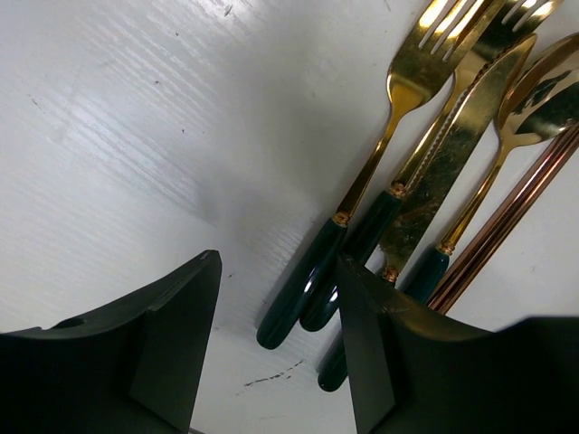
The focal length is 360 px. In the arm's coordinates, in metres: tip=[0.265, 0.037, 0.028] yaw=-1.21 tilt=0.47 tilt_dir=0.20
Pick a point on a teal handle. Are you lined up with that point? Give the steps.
Teal handle: at (317, 264)
Where the gripper would land: (273, 239)
Gap right in the picture ≈ 0.020 m
Gap up in the picture ≈ -0.010 m
Picture right, in the arm's axes = (cos(yaw), sin(yaw)) = (cos(-1.21), sin(-1.21)) = (0.353, -0.936)
Picture up, in the arm's axes = (-sin(yaw), cos(yaw)) = (0.936, 0.353)
Move = gap right × picture right + gap up × picture up = 0.020 × (0.353, -0.936) + (-0.010) × (0.936, 0.353) = (-0.002, -0.022) m
Target = tip + move = (0.265, 0.037) + (-0.002, -0.022) = (0.263, 0.015) m
Length of the move = √((-0.002)² + (-0.022)²) = 0.022 m
Lined up (within 0.02 m)? 0.022 ≥ 0.02, so no
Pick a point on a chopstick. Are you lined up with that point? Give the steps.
Chopstick: at (489, 239)
Where the gripper would land: (273, 239)
Gap right in the picture ≈ 0.105 m
Gap up in the picture ≈ -0.001 m
Picture right, in the arm's axes = (cos(yaw), sin(yaw)) = (cos(-1.21), sin(-1.21)) = (0.353, -0.936)
Picture up, in the arm's axes = (-sin(yaw), cos(yaw)) = (0.936, 0.353)
Move = gap right × picture right + gap up × picture up = 0.105 × (0.353, -0.936) + (-0.001) × (0.936, 0.353) = (0.036, -0.099) m
Target = tip + move = (0.265, 0.037) + (0.036, -0.099) = (0.301, -0.062) m
Length of the move = √(0.036² + (-0.099)²) = 0.105 m
Lined up (within 0.02 m)? 0.105 ≥ 0.02, so no
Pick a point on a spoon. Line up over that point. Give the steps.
Spoon: at (539, 108)
Where the gripper would land: (273, 239)
Gap right in the picture ≈ 0.100 m
Gap up in the picture ≈ 0.062 m
Picture right, in the arm's axes = (cos(yaw), sin(yaw)) = (cos(-1.21), sin(-1.21)) = (0.353, -0.936)
Picture up, in the arm's axes = (-sin(yaw), cos(yaw)) = (0.936, 0.353)
Move = gap right × picture right + gap up × picture up = 0.100 × (0.353, -0.936) + 0.062 × (0.936, 0.353) = (0.093, -0.072) m
Target = tip + move = (0.265, 0.037) + (0.093, -0.072) = (0.358, -0.035) m
Length of the move = √(0.093² + (-0.072)²) = 0.118 m
Lined up before moving (within 0.02 m)? 0.118 ≥ 0.02, so no
